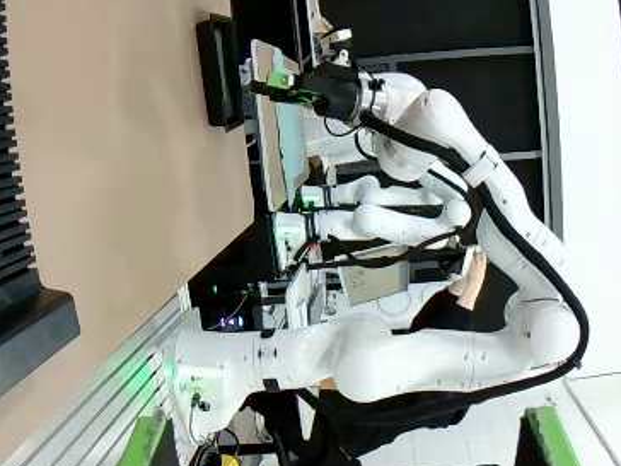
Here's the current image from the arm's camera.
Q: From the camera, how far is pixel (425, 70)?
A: 4.904 m
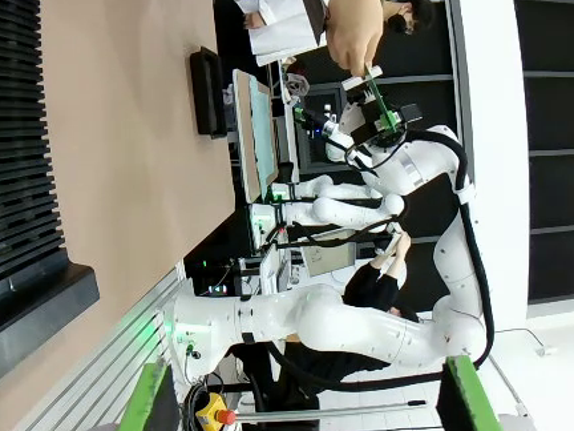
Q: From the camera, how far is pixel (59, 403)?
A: 0.582 m
